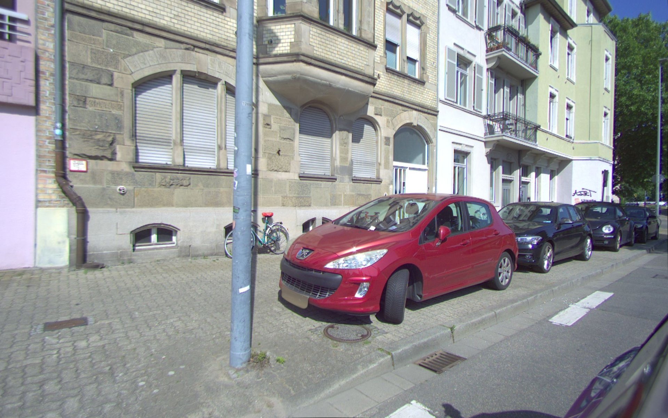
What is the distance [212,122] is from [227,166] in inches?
38.0

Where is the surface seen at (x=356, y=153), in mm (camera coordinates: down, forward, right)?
(-1495, 10329, 819)

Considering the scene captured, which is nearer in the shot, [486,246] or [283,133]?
[486,246]

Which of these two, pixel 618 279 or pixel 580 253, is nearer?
pixel 618 279

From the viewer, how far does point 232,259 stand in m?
7.19

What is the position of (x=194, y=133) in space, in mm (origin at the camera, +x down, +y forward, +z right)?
(-1453, 7329, -2861)

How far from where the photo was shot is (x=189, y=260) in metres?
6.94

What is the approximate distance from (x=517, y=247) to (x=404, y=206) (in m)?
3.07

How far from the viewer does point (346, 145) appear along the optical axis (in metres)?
9.82

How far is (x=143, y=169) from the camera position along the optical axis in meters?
6.57

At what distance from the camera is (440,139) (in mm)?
12733

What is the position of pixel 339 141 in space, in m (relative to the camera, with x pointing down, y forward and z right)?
(-1.69, 9.62, 0.28)

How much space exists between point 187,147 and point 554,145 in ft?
61.9

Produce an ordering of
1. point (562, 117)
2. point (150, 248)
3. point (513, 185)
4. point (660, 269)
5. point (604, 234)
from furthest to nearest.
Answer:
1. point (562, 117)
2. point (513, 185)
3. point (604, 234)
4. point (660, 269)
5. point (150, 248)

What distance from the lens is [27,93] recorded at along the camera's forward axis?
18.1 ft

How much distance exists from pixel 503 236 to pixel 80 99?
7.39m

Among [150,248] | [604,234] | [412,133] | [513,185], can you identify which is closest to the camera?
[150,248]

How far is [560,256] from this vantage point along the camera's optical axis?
776 cm

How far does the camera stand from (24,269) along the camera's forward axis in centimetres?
555

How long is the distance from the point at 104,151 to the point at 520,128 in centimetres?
1588

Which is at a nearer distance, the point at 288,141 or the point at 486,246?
the point at 486,246

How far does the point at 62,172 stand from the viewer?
579 cm

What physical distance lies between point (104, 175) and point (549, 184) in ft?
73.3
